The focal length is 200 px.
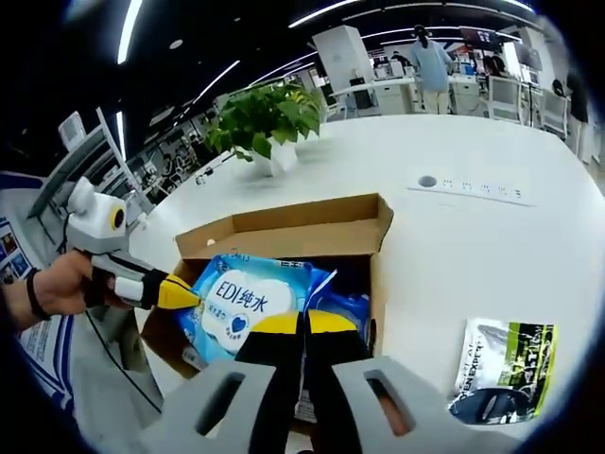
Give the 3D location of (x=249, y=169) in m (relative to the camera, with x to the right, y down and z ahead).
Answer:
(-0.232, -0.230, 0.809)

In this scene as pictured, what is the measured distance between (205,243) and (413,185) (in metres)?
0.409

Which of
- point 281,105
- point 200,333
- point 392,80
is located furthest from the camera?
point 392,80

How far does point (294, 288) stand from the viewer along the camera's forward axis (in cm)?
14.4

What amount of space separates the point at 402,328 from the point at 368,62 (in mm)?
5733

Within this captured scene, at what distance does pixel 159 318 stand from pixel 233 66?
6.098 metres

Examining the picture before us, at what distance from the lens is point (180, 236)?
28.4 centimetres

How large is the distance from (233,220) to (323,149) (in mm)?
419

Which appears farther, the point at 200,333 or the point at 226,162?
the point at 226,162

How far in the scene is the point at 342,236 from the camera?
235 mm

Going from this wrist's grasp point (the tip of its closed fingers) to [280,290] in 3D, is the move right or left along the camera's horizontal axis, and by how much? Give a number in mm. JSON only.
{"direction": "left", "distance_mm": 29}

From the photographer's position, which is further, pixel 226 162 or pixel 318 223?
pixel 226 162

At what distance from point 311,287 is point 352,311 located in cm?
5.9

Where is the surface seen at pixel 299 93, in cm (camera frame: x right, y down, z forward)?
(-1.3, -38.9, 50.4)

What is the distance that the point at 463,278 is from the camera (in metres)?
0.180

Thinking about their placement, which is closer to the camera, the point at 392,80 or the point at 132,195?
the point at 132,195

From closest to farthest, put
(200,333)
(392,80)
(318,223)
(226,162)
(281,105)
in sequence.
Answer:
(200,333), (318,223), (281,105), (226,162), (392,80)

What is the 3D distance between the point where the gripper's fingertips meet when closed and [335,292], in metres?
0.054

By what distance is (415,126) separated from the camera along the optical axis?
571 millimetres

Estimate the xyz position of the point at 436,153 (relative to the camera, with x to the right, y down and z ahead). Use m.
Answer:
(0.333, -0.176, 0.398)

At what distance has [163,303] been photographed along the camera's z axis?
15.3cm

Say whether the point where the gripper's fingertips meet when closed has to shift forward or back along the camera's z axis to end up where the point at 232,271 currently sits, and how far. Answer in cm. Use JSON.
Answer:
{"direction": "forward", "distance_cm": 6.1}

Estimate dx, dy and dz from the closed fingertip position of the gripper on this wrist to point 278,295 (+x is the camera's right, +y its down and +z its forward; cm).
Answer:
(-3.0, -0.1, 1.5)

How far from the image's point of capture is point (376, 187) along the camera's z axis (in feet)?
1.257

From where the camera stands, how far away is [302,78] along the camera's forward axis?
16.090 feet

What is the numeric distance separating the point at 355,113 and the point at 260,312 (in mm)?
4267

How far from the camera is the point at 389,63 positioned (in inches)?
129.43
